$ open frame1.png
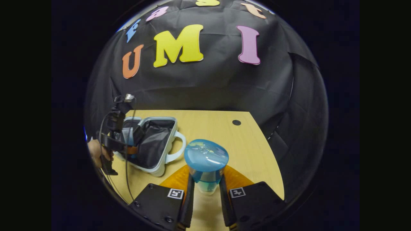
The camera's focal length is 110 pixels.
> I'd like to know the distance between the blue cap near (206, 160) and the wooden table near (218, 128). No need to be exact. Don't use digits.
Twenty-one inches
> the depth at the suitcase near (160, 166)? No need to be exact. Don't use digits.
Thirteen inches
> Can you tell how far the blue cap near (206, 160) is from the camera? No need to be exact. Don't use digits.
Three inches
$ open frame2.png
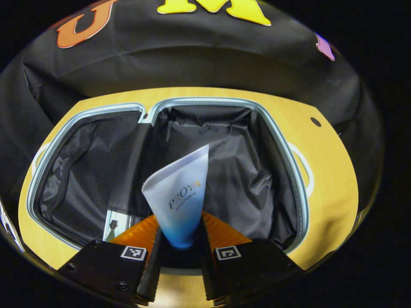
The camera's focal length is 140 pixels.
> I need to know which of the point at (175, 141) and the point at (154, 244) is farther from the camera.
The point at (175, 141)
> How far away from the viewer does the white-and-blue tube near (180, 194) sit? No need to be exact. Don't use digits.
Three inches
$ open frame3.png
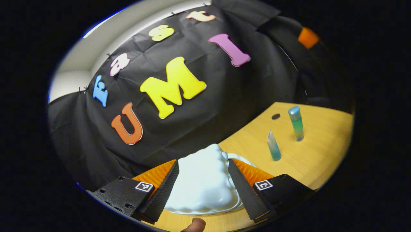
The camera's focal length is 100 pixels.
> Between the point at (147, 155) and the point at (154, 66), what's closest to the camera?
The point at (154, 66)
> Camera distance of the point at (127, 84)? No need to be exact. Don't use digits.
Twenty-one inches
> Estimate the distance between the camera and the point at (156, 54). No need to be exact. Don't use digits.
Twenty inches
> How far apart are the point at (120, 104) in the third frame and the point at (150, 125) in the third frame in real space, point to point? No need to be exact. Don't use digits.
Thirteen inches
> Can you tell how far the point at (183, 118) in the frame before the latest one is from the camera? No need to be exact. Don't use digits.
Eleven inches
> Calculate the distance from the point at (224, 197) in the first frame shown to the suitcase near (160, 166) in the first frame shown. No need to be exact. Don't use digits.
Thirteen inches
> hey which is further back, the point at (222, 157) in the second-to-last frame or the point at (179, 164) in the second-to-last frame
The point at (222, 157) in the second-to-last frame
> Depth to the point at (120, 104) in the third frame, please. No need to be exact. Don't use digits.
Twenty-one inches
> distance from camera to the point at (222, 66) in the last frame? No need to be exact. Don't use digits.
Twenty inches
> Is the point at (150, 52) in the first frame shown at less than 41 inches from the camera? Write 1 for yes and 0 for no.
1
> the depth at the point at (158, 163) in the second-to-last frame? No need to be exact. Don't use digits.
Eight inches
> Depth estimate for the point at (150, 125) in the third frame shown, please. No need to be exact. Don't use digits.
Twenty-two inches
